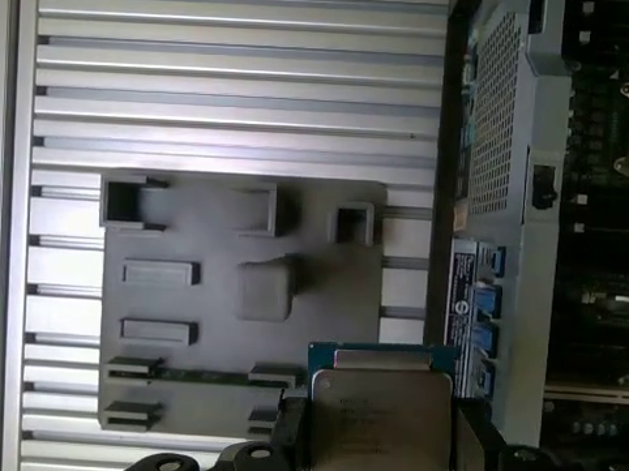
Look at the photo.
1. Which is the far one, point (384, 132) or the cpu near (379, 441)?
point (384, 132)
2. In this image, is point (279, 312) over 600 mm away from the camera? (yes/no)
no
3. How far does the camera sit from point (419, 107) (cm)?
40.1 cm
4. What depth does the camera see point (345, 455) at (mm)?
153 mm
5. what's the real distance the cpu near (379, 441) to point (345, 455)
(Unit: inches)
0.4 in
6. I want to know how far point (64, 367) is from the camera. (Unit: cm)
42.1 cm
